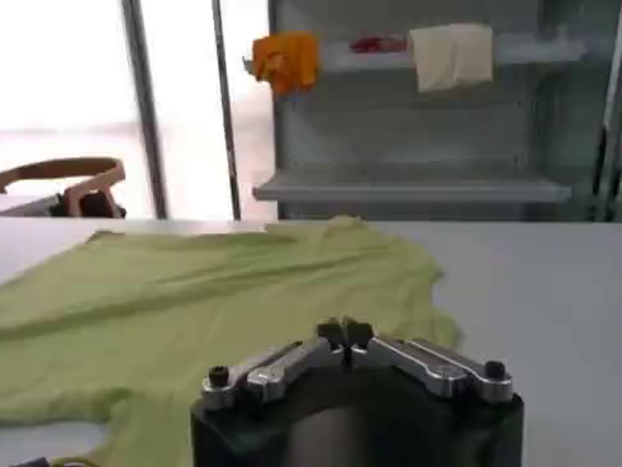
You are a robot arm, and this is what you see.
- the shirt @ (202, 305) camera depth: 0.43 metres.
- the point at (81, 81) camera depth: 2.00 metres.
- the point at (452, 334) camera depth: 0.35 metres.
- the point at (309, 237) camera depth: 0.62 metres.
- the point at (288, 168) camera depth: 1.62 metres.
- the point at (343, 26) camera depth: 1.47 metres.
